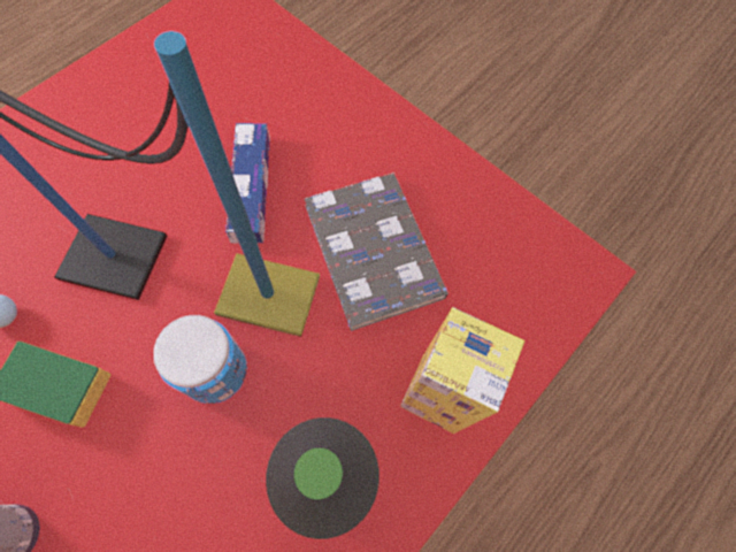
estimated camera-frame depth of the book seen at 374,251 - 28 inches
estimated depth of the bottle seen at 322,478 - 13 inches
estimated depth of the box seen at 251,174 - 29 inches
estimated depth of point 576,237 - 30 inches
